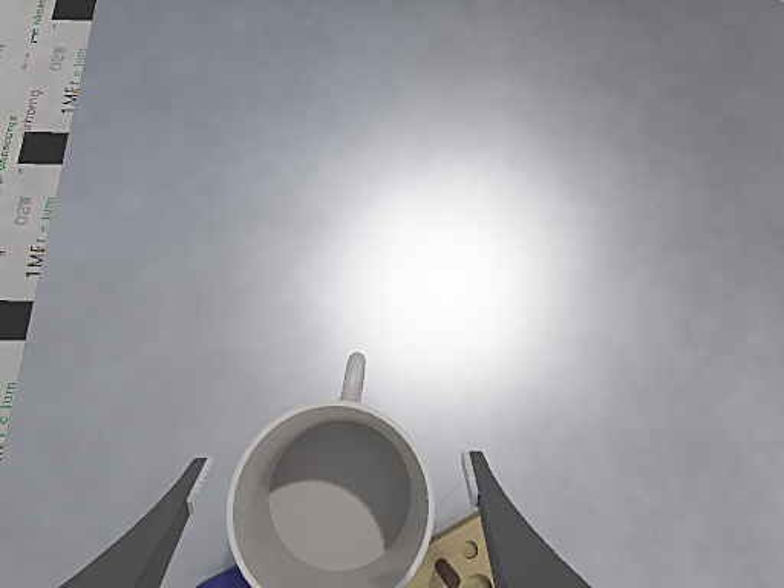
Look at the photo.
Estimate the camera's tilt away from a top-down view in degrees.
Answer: 18°
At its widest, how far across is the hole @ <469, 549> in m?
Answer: 0.01 m
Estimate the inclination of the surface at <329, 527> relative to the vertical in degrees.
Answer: 90°
